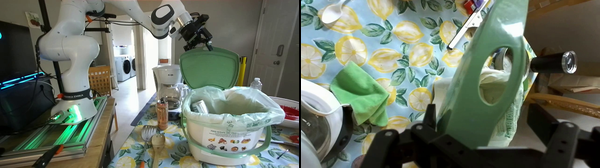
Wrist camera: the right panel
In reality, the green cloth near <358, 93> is 8.8 cm wide.
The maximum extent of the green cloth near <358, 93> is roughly 16.9 cm.
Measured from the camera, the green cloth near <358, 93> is 41.8 cm away.
